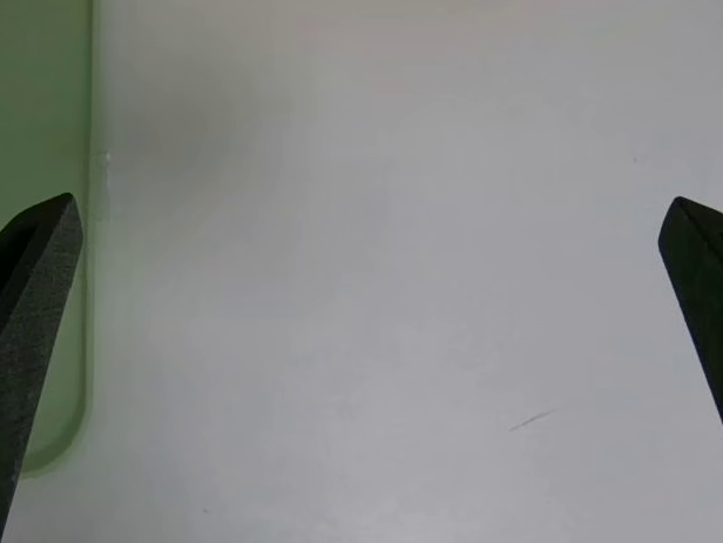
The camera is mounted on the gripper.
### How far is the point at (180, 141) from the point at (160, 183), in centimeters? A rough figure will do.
About 2 centimeters.

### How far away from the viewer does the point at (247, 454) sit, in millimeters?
Around 337 millimeters.

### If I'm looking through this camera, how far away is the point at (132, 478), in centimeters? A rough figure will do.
That's 33 centimeters.

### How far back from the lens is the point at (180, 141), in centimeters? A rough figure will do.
About 33 centimeters from the camera.

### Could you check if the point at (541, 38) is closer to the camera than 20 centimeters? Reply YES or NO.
NO.

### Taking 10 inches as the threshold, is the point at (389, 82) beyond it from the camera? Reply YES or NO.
YES.

